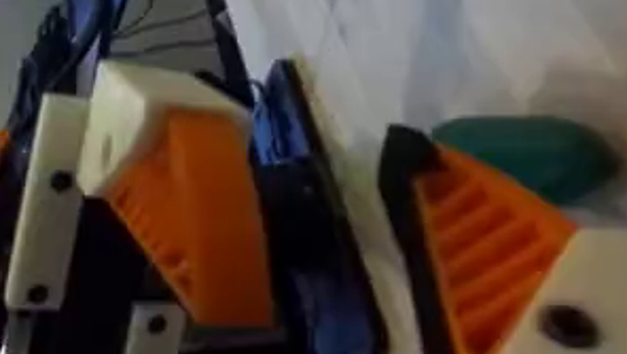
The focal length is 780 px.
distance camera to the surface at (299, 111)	48.6 cm
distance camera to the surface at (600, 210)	28.5 cm
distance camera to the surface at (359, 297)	42.7 cm
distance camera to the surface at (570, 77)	29.1 cm
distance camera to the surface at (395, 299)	41.2 cm
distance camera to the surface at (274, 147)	51.7 cm
